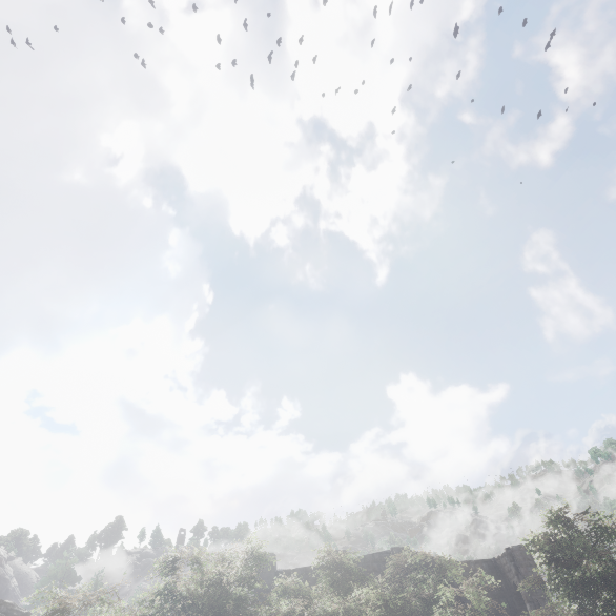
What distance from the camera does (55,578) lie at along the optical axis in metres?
50.2

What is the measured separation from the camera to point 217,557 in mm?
16662

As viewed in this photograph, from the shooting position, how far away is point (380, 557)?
76.0 ft

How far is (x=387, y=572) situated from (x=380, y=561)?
8.26 metres

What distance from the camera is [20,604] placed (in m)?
52.1

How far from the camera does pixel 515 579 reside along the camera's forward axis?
26.9m

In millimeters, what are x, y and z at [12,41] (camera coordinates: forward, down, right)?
(66502, -52873, -58562)

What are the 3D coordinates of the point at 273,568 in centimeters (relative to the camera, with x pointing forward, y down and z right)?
(2296, 1744, -226)

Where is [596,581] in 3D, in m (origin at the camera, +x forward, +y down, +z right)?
(14.71, 11.91, 12.59)

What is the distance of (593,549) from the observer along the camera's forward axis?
49.5ft

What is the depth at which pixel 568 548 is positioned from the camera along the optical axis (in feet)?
52.4

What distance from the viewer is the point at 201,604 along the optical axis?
13.0m

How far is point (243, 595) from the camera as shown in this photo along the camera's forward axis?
13955mm
